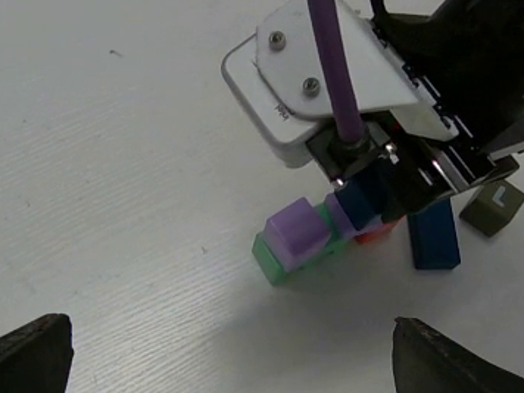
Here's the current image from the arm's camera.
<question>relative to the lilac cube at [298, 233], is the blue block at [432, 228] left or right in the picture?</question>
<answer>Right.</answer>
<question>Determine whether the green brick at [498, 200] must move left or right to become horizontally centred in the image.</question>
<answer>Left.</answer>
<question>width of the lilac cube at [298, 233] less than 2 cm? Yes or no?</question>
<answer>No.</answer>
